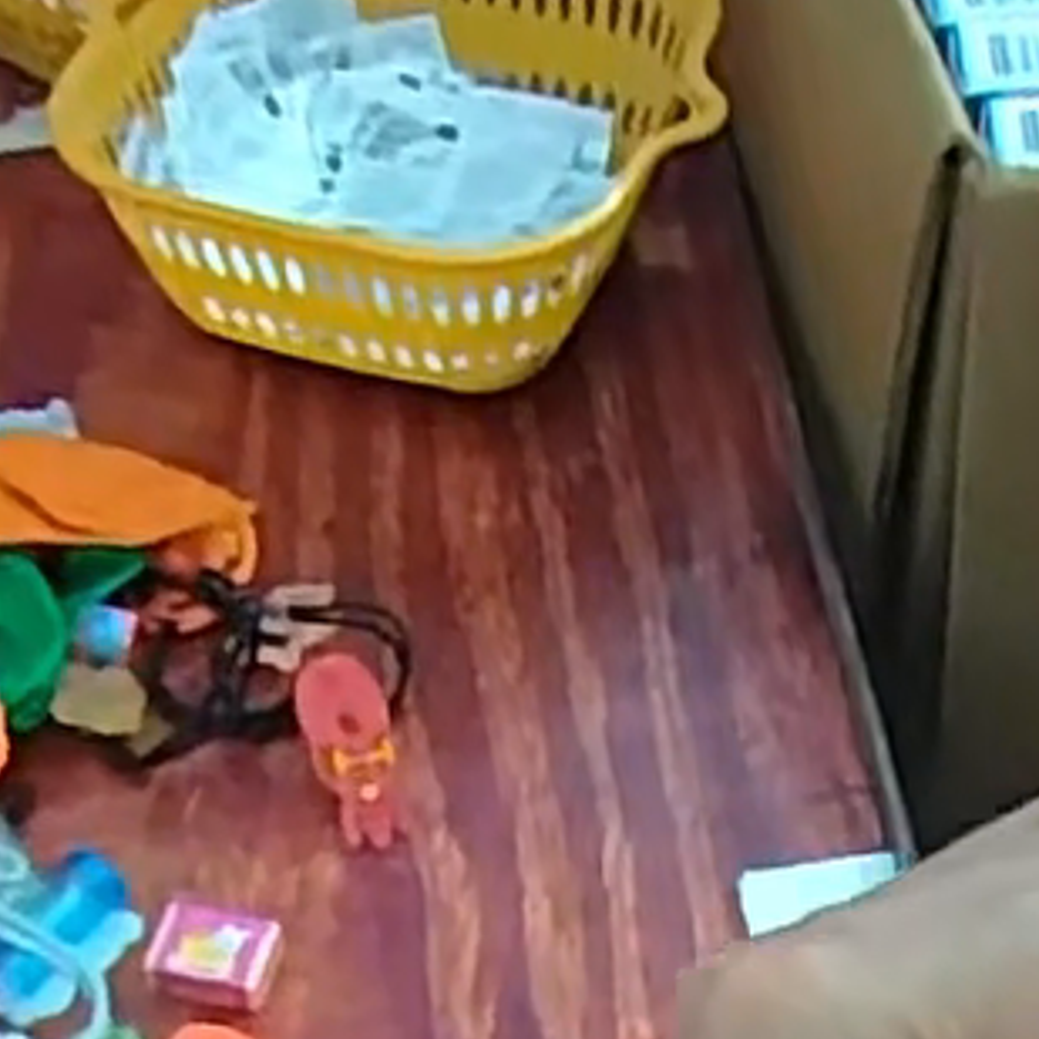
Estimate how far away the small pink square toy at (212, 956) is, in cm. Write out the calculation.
Edges: (150, 936), (276, 970)
Real span ≈ 2.5 cm
Span in pixels = √((276 - 150)² + (970 - 936)²) = 131 px
Focal length ≈ 2060 px
Distance = focal length · real span / span in pixels = 2060 · 2.5 / 131 = 39.3 cm
